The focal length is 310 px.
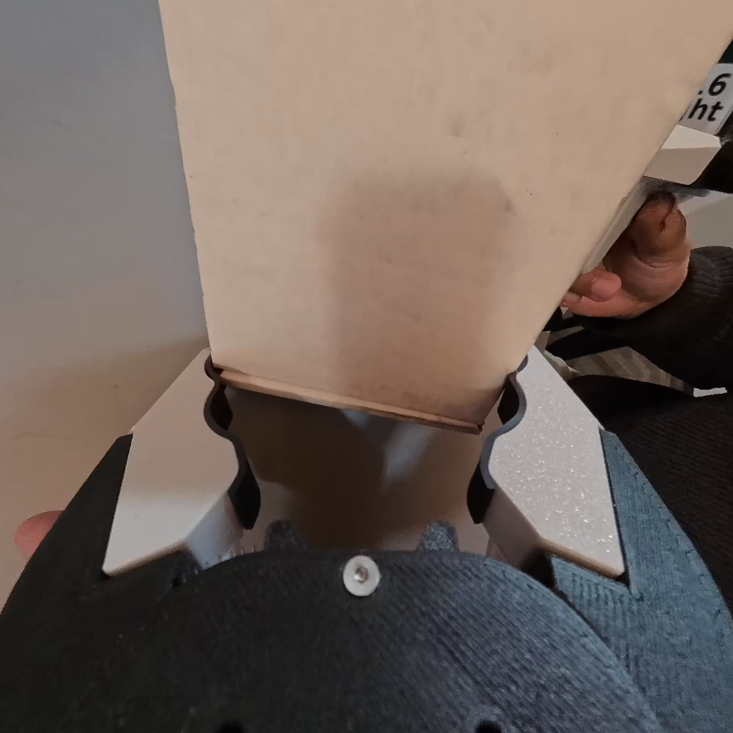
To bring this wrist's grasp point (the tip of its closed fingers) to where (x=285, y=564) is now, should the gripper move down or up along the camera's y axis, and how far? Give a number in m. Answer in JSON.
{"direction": "down", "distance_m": 0.048}

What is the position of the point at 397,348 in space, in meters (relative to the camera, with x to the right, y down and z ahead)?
(0.010, -0.006, 0.101)

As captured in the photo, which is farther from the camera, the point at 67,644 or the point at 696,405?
the point at 696,405

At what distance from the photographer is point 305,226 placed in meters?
0.080

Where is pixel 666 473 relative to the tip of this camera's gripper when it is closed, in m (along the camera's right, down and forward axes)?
(0.248, 0.103, 0.101)

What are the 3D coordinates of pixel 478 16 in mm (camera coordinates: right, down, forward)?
(20, -63, 55)

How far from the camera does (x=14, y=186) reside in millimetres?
120

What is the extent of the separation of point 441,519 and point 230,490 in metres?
0.164

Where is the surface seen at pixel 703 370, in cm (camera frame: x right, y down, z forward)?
(28.5, 0.3, 26.0)

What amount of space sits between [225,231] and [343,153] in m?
0.037

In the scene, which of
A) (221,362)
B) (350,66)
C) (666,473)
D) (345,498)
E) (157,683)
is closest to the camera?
(157,683)

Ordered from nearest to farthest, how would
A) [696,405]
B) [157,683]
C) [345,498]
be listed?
[157,683], [345,498], [696,405]

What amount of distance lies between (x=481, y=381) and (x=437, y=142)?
7.1 cm

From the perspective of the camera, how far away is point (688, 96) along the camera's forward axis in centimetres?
6.0

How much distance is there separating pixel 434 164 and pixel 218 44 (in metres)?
0.048

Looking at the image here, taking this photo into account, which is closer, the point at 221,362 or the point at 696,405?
the point at 221,362

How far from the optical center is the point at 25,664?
0.044 m

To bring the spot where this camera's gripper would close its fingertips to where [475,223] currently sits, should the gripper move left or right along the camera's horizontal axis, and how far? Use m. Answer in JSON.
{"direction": "right", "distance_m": 0.027}

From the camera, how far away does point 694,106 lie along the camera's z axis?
17.3 centimetres

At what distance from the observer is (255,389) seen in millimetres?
113

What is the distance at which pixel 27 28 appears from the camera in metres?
0.129

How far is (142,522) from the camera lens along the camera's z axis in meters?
0.061

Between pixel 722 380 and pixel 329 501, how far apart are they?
34.8cm

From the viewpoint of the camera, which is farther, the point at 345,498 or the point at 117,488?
the point at 345,498

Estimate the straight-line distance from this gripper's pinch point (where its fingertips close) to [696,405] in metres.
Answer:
0.343

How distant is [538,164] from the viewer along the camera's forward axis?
2.69 inches
